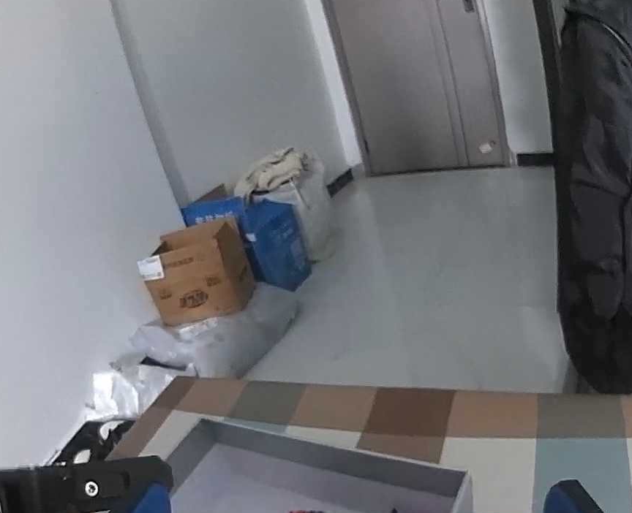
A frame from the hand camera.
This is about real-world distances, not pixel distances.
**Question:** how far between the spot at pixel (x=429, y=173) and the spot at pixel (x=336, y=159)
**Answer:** It's about 53 cm.

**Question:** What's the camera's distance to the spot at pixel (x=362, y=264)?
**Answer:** Around 160 cm.

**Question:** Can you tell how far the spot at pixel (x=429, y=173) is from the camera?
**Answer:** The camera is 248 cm from the spot at pixel (x=429, y=173).

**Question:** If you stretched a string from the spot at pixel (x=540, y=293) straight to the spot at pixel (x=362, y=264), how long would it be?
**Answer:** Around 64 cm.

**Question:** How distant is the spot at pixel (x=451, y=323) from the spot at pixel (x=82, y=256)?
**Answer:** Close to 101 cm.

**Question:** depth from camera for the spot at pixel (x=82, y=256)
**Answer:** Approximately 111 cm.

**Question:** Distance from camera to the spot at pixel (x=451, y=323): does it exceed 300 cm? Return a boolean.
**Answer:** false

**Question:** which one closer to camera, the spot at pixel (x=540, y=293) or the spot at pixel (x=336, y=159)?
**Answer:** The spot at pixel (x=540, y=293) is in front.

